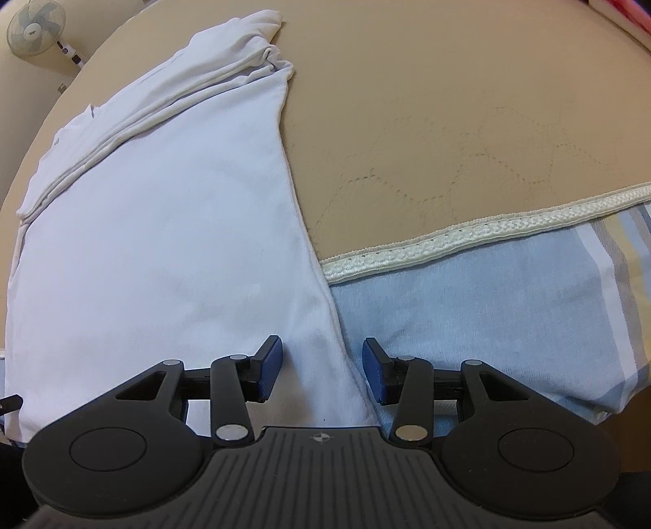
From this vantage point, how far off is pixel (67, 222)?
From where the picture was taken, pixel (67, 222) is about 0.267 m away.

How far back from the lens is pixel (199, 249)?
The depth of pixel (199, 249) is 0.199 m.

Distance from pixel (245, 227) to pixel (337, 385)?
Taking depth into account, pixel (337, 385) and pixel (245, 227) are 0.115 m apart.

i need the depth for pixel (240, 255)
Seen from the camera, pixel (240, 255) lies at a depth of 0.188 m.

Give the depth of pixel (495, 282) relative to the camera.
The camera sees pixel (495, 282) at a depth of 0.144 m.

Tell me the distance from the viewpoint to pixel (191, 283).
The depth of pixel (191, 283) is 0.191 m.

Pixel (337, 385): less than 0.09 m from camera?
no

How far away from the viewer does pixel (245, 227) sit?
As far as I can tell, pixel (245, 227) is 0.195 m from the camera.

